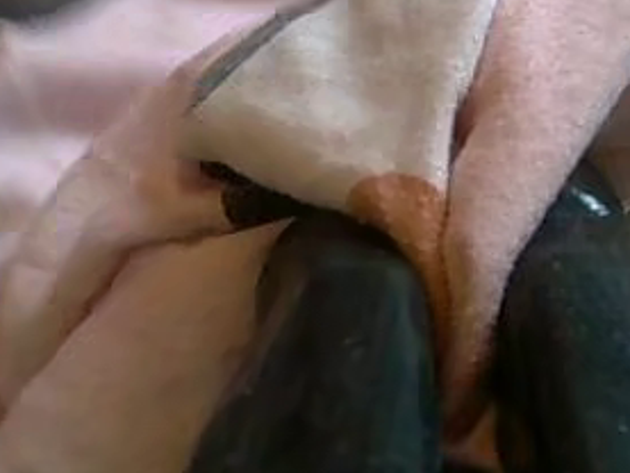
<question>What is the distance between the spot at pixel 524,253 and the spot at pixel 437,19, measured point to point, in mm? Leave out the unit.</question>
<answer>29</answer>
<question>Along the viewing direction, how far away is the spot at pixel 437,19, in mm? Leave out the unit.</question>
<answer>87</answer>
<question>How far is the spot at pixel 128,73 from me, looking through this camera, in mm? Leave out the unit.</question>
<answer>145</answer>
<question>From where the camera is, is the spot at pixel 524,253 the more distant one compared to the spot at pixel 205,78?</question>
<answer>no</answer>
